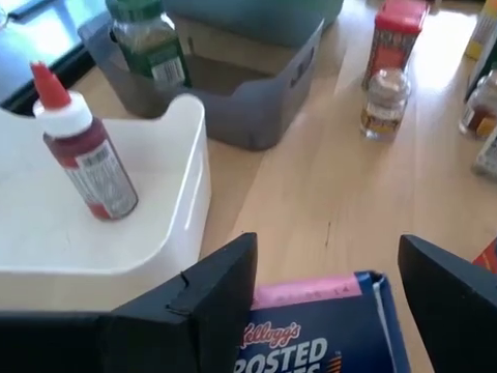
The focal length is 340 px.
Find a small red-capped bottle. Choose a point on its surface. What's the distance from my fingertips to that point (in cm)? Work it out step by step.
Where the fingertips would meet: pixel (327, 248), depth ~ 11.0 cm
Small red-capped bottle: pixel (78, 140), depth ~ 20.5 cm
Ahead = object depth - fingertip depth = 20.5 - 11.0 = 9.5 cm
Right of the fingertips ~ -14.4 cm
Down from the fingertips ~ -4.9 cm
Straight-line distance = sqrt(ahead**2 + right**2 + down**2) = sqrt(9.5**2 + (-14.4)**2 + (-4.9)**2) = 17.9 cm
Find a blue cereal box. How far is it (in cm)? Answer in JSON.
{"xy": [321, 330], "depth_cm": 9.7}
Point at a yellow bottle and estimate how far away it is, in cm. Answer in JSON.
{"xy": [487, 20], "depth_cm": 40.3}
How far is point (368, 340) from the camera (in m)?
0.096
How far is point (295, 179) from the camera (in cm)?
30.1
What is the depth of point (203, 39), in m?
0.416
